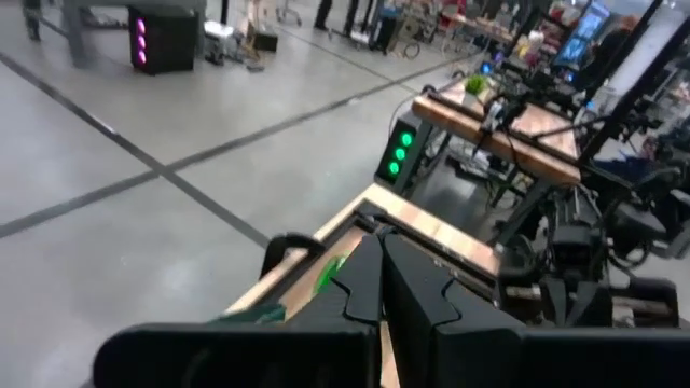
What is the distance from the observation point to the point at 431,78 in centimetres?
514.9

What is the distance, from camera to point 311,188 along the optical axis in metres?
2.333

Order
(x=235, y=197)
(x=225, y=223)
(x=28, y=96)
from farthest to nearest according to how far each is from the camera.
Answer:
(x=28, y=96), (x=235, y=197), (x=225, y=223)

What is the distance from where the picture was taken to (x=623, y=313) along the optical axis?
0.412 m

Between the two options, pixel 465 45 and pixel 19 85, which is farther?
pixel 465 45

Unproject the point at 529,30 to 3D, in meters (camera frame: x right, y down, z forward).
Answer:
(1.514, -1.383, 2.868)

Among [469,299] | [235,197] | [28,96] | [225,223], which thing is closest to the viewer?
[469,299]

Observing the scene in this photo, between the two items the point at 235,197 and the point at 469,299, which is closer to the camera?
the point at 469,299

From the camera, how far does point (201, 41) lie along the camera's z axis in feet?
11.241

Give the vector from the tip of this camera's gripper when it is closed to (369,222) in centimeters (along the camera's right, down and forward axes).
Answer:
(3.6, 3.4, 63.2)

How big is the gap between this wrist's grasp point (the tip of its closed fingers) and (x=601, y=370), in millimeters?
76

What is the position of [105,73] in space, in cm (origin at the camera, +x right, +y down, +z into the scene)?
(-192.4, -98.3, 274.6)

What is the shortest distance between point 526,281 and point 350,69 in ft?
15.398

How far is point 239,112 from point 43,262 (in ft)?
5.961

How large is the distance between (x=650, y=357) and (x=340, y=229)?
674 mm

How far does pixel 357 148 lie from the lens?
9.840ft

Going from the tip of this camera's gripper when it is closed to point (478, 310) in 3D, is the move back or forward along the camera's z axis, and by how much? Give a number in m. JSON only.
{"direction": "back", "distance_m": 0.048}

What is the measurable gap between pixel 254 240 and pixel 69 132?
1359 mm

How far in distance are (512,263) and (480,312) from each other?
75.8 centimetres

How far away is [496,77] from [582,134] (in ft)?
1.956

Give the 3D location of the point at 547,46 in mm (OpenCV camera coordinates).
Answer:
(1587, -1196, 2747)

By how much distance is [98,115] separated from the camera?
7.484 ft

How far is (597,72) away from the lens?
2509mm

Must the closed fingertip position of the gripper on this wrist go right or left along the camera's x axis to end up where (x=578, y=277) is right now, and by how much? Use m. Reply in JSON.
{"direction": "right", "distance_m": 0.289}

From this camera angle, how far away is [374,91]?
4326 mm

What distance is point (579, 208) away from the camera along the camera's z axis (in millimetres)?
640
